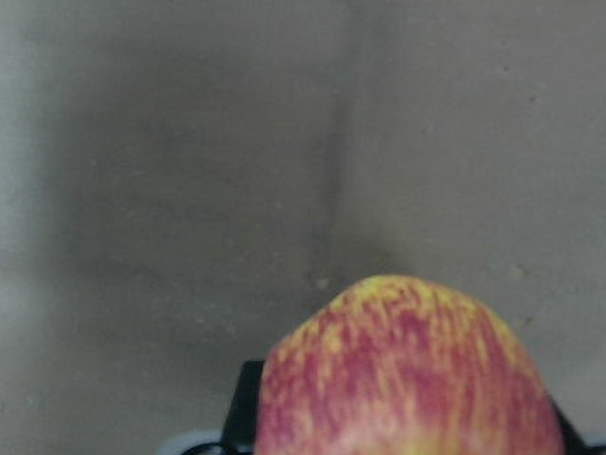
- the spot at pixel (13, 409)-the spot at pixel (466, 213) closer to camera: the spot at pixel (466, 213)
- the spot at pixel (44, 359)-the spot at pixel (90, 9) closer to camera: the spot at pixel (90, 9)
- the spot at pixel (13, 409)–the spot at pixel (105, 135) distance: 87 millimeters
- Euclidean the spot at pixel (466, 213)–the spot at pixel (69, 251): 104 millimeters
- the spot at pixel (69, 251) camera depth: 175 millimeters
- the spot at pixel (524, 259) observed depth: 166 millimeters
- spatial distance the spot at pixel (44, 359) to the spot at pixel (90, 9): 96 millimeters
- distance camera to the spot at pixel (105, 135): 164 millimeters
